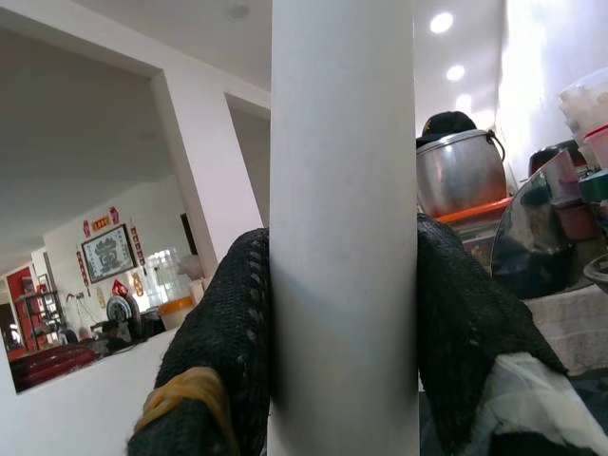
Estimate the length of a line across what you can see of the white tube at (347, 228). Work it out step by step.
Actual span ~ 2.9 cm
Edge pixels: (271, 228), (415, 228)
Span in the image = 415 - 271 = 144 px
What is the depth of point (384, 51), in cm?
6.9
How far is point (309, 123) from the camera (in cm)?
7.0
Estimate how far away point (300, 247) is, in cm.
7.1
